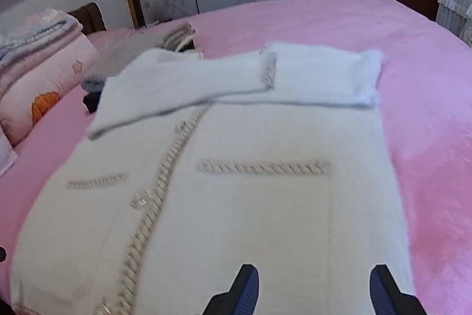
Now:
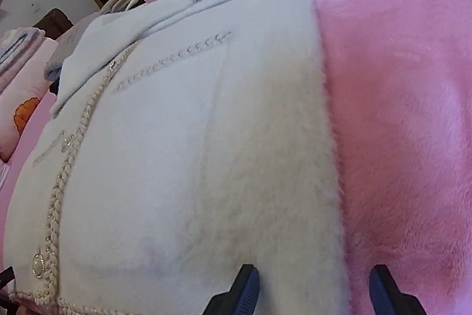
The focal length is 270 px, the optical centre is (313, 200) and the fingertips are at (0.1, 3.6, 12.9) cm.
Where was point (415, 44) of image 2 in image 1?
[461, 219]
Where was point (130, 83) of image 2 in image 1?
[222, 170]
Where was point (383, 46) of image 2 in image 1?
[442, 216]
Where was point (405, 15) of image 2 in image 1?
[455, 185]
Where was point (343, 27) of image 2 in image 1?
[415, 187]
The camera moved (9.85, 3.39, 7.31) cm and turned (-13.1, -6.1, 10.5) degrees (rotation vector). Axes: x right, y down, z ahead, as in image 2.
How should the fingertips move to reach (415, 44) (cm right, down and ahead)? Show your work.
Same point in image 1: (461, 219)
Lens distortion: too large to triangulate
Depth ~ 13.5 cm
Right of the camera ~ 6.2 cm
Down from the camera ~ -9.4 cm
From the fingertips = (right, down, depth) - fingertips = (6.2, -9.4, 13.5) - (0.1, 3.6, 12.9) = (6.1, -13.0, 0.6) cm
Between the fingers? no
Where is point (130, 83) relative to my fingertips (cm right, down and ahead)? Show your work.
Same point in image 1: (222, 170)
Lens distortion: too large to triangulate
Depth ~ 21.1 cm
Right of the camera ~ -18.8 cm
Down from the camera ~ -12.0 cm
From the fingertips = (right, down, depth) - fingertips = (-18.8, -12.0, 21.1) - (0.1, 3.6, 12.9) = (-18.9, -15.6, 8.2) cm
Between the fingers? no
